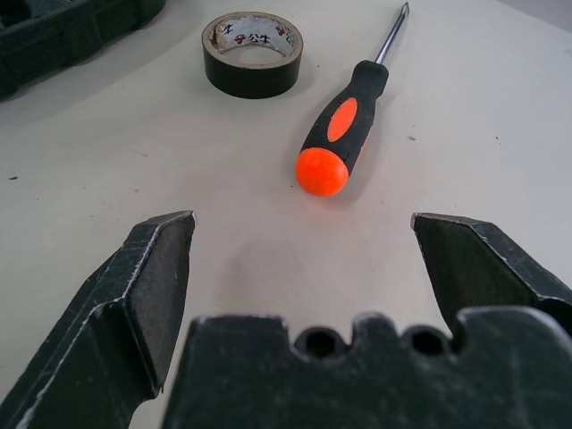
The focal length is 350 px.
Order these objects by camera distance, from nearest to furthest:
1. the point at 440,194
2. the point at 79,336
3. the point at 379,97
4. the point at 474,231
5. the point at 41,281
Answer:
the point at 79,336, the point at 474,231, the point at 41,281, the point at 440,194, the point at 379,97

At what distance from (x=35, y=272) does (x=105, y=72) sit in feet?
0.36

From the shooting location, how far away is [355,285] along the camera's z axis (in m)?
0.14

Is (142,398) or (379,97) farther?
(379,97)

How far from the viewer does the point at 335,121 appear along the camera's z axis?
0.492 feet

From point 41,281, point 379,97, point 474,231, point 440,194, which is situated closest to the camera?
point 474,231

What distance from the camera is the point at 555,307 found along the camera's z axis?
5.8cm

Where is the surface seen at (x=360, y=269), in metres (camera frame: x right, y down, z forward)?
(0.031, 0.024, 0.140)

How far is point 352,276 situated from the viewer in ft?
0.45

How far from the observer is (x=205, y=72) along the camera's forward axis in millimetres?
192

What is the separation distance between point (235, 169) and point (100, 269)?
0.331 feet

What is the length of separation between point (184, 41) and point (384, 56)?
4.69 inches

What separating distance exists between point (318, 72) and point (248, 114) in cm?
5.3

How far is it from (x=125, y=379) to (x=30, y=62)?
0.17 m

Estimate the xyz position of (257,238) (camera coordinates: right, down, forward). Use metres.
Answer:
(-0.010, 0.011, 0.143)

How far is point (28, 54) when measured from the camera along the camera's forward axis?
0.524ft

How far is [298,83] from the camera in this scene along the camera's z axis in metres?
0.20

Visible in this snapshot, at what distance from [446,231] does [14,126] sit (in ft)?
0.59

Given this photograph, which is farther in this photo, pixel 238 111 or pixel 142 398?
pixel 238 111

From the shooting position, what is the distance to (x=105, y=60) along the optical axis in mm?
186

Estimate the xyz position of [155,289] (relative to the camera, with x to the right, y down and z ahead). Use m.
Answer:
(-0.025, 0.016, 0.069)

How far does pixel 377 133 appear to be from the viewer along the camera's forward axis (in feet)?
0.60

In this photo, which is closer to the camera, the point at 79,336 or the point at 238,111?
the point at 79,336
